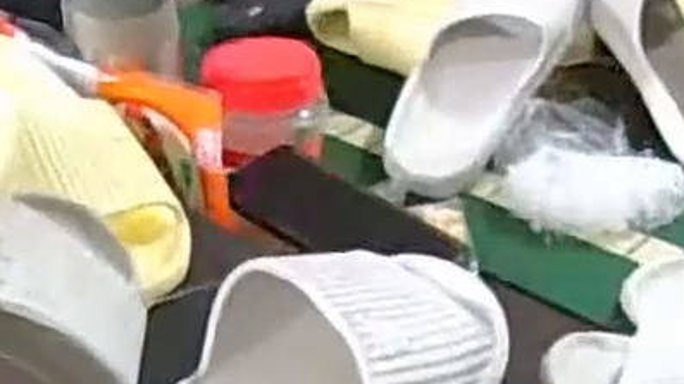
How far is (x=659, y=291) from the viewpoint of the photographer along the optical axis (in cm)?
79.7

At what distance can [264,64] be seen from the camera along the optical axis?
88.0 cm

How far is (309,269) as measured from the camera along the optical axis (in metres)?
0.568

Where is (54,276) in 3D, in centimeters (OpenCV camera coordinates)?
(-12.8, 3.7, 52.6)

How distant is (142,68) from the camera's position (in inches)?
31.44

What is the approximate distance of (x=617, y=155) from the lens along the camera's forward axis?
38.14 inches

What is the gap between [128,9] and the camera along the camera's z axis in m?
0.790

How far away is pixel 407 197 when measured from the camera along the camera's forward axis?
3.064 feet

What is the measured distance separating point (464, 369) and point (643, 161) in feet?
1.494

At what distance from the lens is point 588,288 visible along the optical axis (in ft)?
2.746

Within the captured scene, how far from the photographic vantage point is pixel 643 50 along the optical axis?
1.030 m

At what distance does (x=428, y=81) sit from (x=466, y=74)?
0.032 meters

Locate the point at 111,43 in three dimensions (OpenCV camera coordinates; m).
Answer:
(-0.155, -0.099, 0.793)

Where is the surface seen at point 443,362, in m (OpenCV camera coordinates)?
(0.047, 0.079, 0.554)

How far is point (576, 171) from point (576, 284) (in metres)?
0.152
